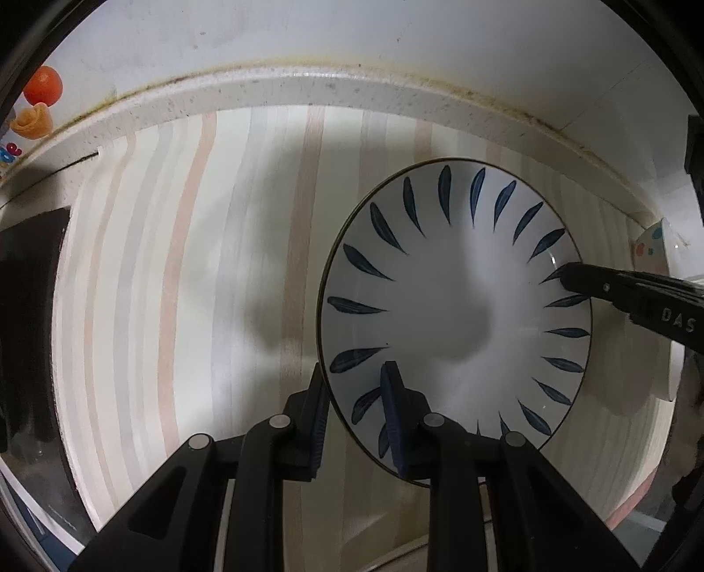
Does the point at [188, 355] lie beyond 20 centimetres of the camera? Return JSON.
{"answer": false}

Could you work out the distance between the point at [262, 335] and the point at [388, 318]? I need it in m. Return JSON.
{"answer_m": 0.067}

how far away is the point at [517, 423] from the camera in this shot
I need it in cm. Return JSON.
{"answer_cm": 12.3}

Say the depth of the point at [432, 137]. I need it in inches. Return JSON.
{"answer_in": 6.2}

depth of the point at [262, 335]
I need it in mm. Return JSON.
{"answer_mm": 137}

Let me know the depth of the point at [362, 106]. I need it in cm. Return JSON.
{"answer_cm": 14.8}

